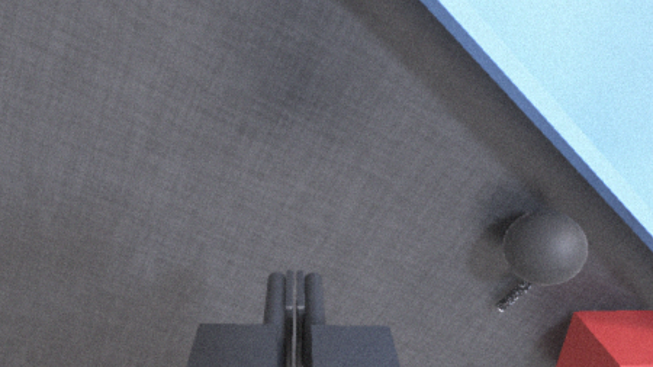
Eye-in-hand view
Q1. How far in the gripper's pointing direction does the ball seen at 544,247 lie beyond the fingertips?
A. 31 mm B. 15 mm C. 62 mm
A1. C.

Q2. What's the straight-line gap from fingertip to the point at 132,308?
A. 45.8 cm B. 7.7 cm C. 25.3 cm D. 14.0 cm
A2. D.

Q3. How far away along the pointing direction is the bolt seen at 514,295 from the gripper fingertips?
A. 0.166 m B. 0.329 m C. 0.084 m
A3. C.

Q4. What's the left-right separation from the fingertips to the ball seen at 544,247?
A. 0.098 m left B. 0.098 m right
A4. B.

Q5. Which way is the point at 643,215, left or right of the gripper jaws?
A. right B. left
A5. A.

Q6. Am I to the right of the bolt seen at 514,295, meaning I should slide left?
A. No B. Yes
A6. A.

